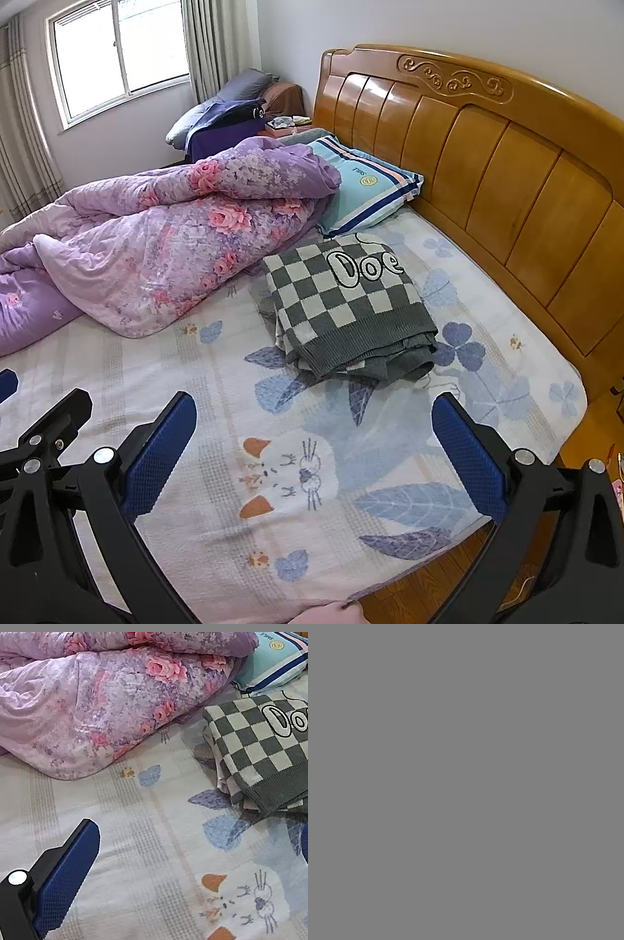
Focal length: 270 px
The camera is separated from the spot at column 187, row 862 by 56.4 cm.
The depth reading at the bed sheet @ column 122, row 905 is 52.4 cm.
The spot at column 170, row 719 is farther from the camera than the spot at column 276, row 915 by 29.5 cm.
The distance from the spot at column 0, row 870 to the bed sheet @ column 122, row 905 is 35.3 cm.
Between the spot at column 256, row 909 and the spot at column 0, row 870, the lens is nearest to the spot at column 256, row 909.
